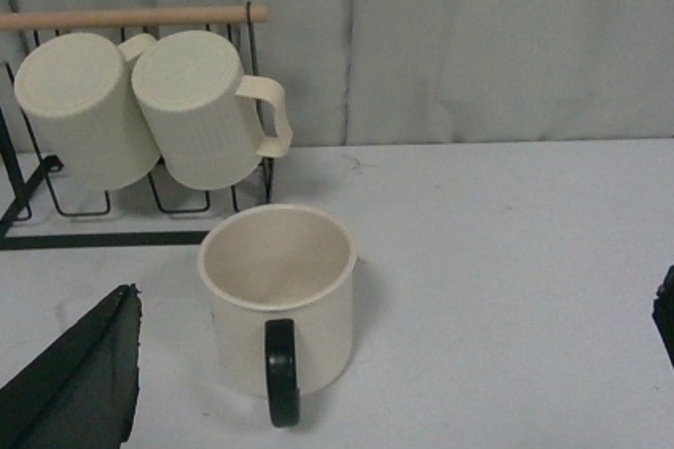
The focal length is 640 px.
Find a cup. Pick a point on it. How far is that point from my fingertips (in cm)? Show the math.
Where the fingertips would meet: pixel (370, 288), depth: about 10.0 cm
Cup: pixel (276, 265), depth: about 44.0 cm
Ahead = object depth - fingertip depth = 44.0 - 10.0 = 34.0 cm
Right of the fingertips: about -3.9 cm
Down from the fingertips: about 6.0 cm
Straight-line distance = sqrt(ahead^2 + right^2 + down^2) = sqrt(34.0^2 + (-3.9)^2 + 6.0^2) = 34.7 cm
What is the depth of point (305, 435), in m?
0.37
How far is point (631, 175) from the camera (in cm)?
58.7
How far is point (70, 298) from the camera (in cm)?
46.7
